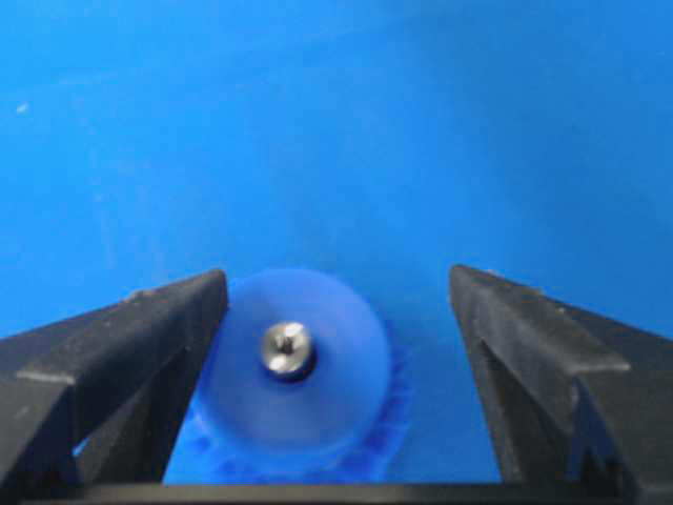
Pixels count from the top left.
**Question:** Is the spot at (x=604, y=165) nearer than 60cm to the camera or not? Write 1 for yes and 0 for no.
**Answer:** 1

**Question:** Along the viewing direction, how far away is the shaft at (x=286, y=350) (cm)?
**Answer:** 15.6cm

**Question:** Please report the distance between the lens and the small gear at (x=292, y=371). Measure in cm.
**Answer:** 15.4cm

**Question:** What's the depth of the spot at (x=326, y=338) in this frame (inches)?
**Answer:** 6.3in

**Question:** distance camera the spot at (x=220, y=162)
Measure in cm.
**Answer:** 26.1cm

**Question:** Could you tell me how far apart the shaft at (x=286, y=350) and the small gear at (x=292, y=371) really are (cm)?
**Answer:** 0.5cm

